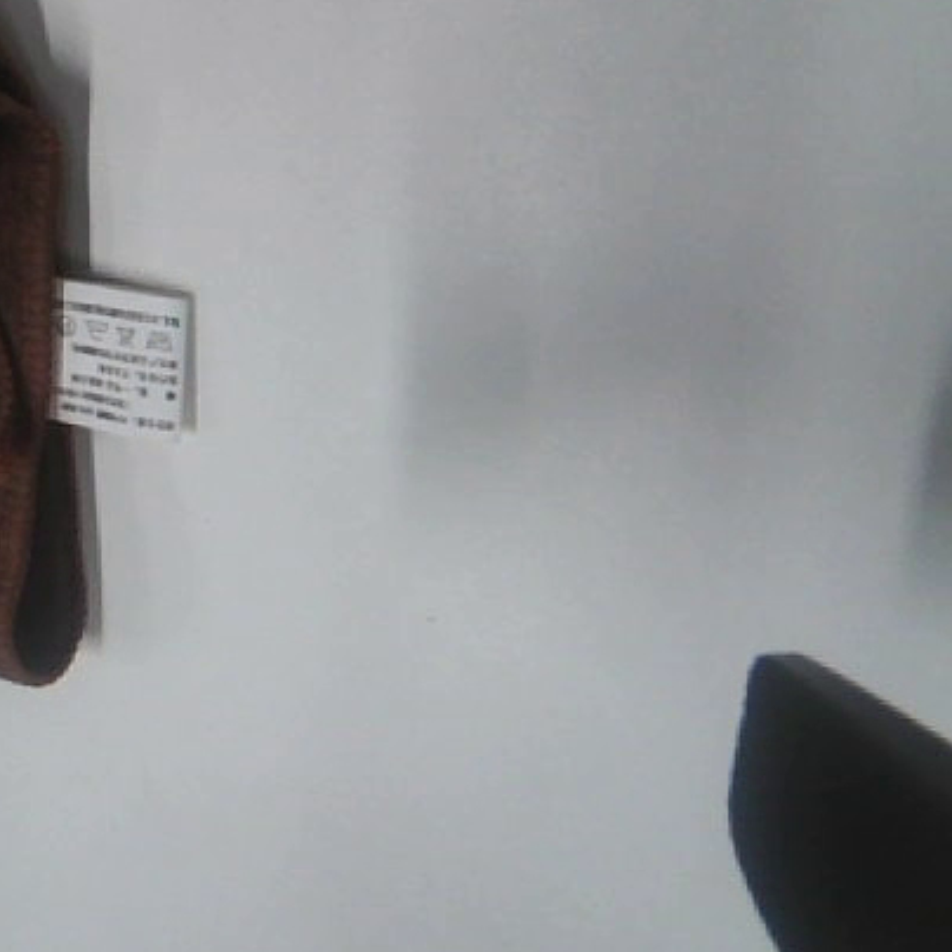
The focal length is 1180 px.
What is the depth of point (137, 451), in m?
0.21
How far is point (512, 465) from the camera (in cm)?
17.8
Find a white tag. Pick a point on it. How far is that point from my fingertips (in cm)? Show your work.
Where the fingertips would meet: at (315, 758), depth: about 12.0 cm
White tag: at (121, 338), depth: about 20.1 cm
Forward = object depth - fingertip depth = 20.1 - 12.0 = 8.1 cm
Right of the fingertips: about -3.3 cm
Down from the fingertips: about -5.1 cm
Straight-line distance = sqrt(forward^2 + right^2 + down^2) = sqrt(8.1^2 + (-3.3)^2 + (-5.1)^2) = 10.1 cm
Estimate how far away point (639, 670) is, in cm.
17.8
